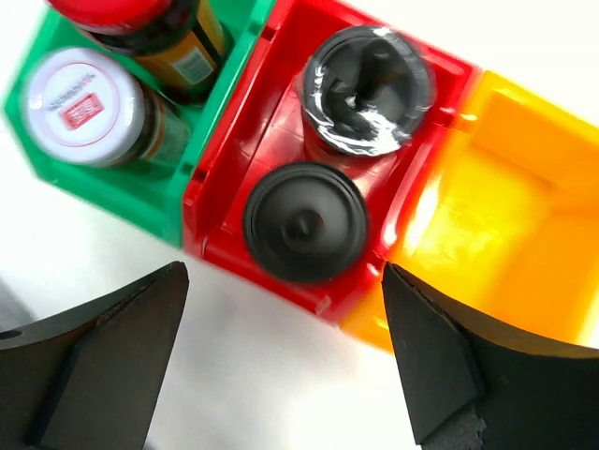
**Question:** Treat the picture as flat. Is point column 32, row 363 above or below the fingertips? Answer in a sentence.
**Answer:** In the picture, point column 32, row 363 is below the fingertips.

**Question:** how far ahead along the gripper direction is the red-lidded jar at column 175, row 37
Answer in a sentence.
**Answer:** The approach depth from the fingertips to the red-lidded jar at column 175, row 37 is about 0.104 m.

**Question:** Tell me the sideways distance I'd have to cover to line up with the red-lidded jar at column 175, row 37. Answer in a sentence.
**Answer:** The left/right gap between the gripper fingers and the red-lidded jar at column 175, row 37 measures 0.056 m to the left.

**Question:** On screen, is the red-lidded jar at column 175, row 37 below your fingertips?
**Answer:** No.

